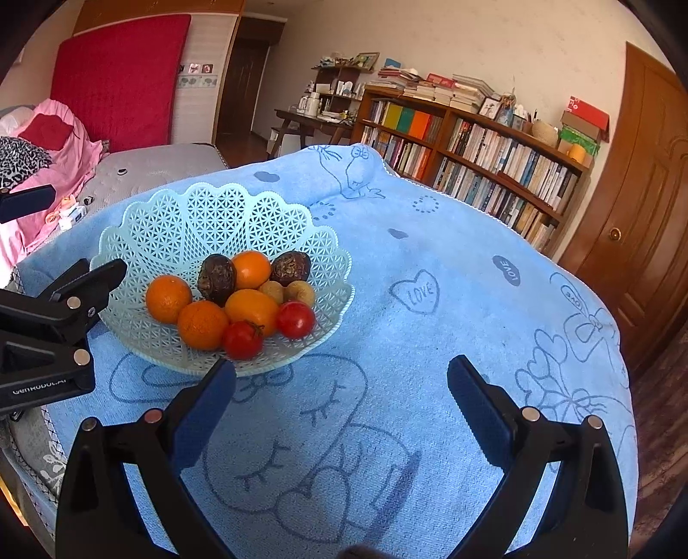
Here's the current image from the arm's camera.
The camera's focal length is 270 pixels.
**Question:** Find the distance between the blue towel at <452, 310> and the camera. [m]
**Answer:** Close to 0.289 metres.

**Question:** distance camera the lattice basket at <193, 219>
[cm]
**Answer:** It's about 24.4 centimetres away.

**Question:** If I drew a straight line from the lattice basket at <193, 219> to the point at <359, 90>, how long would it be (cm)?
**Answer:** That's roughly 241.3 centimetres.

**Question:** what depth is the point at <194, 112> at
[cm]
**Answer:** Estimated at 249.2 centimetres.

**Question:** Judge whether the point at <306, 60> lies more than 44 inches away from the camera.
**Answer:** yes

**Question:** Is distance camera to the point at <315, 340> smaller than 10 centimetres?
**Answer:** no

